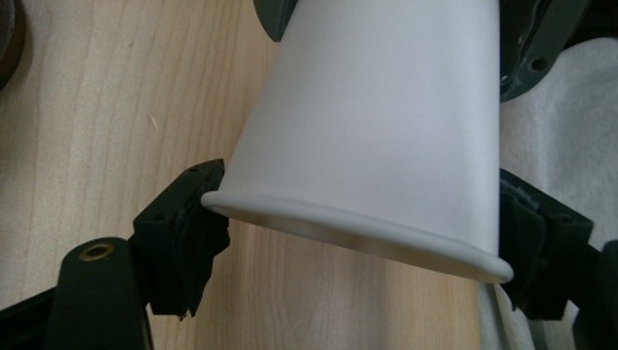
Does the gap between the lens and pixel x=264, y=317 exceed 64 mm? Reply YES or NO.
YES

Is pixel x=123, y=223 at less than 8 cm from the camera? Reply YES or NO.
NO

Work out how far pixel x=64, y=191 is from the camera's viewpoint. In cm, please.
I'd say 13.2 cm.

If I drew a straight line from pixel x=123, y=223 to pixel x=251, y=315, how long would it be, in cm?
It comes to 7.2 cm.

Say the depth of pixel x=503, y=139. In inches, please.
Depth: 9.1 in.

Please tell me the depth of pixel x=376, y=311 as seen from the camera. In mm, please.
Roughly 178 mm.

